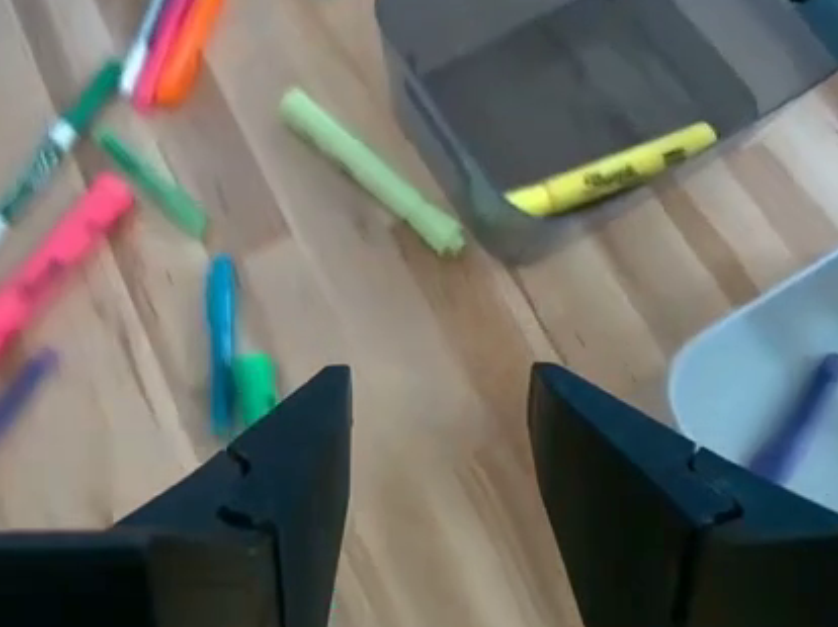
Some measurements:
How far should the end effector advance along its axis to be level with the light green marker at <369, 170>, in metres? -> 0.239 m.
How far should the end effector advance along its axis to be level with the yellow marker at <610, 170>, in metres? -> 0.229 m.
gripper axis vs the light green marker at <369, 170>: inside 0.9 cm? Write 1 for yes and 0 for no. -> 0
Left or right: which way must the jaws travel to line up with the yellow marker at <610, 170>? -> Right.
